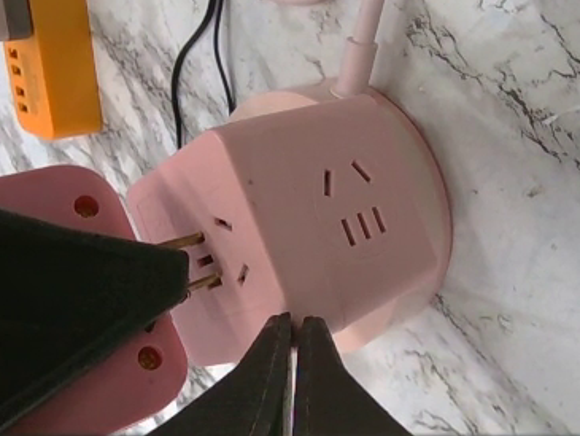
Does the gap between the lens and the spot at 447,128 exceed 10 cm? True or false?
true
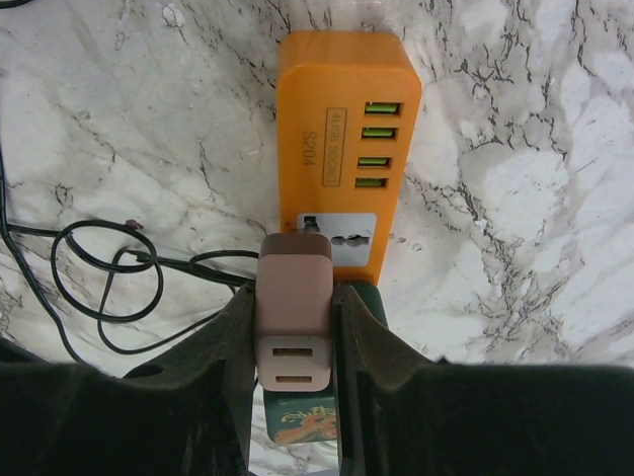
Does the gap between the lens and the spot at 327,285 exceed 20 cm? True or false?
false
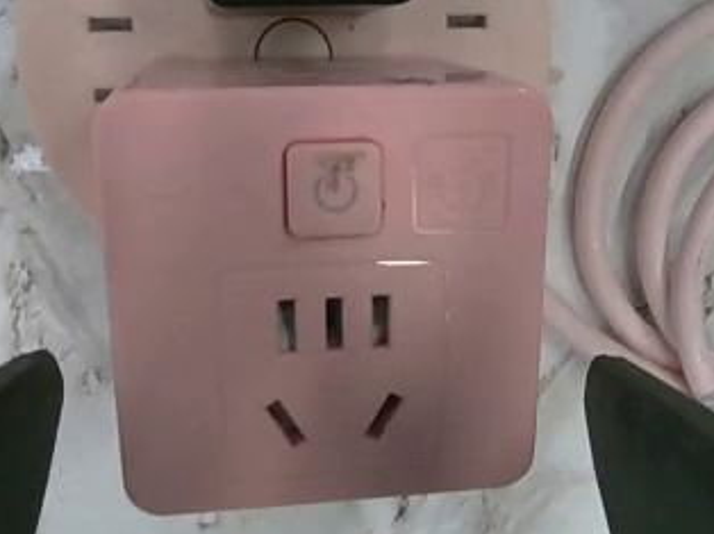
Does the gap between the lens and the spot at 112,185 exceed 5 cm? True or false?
true
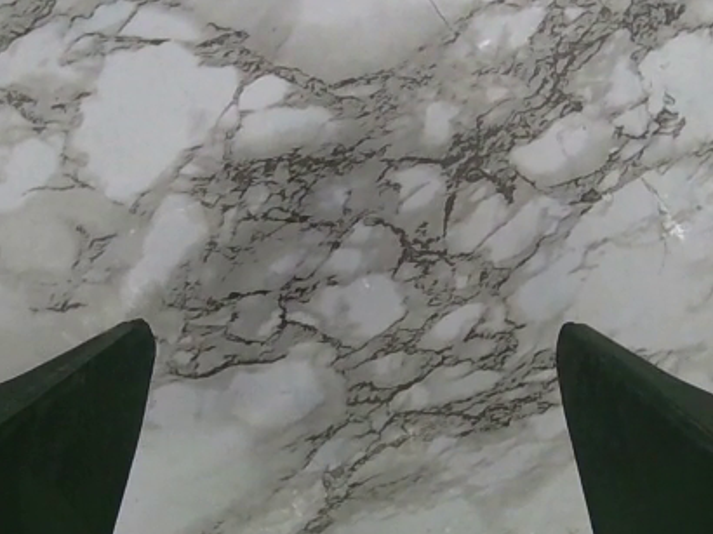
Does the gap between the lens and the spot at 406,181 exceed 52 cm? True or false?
false
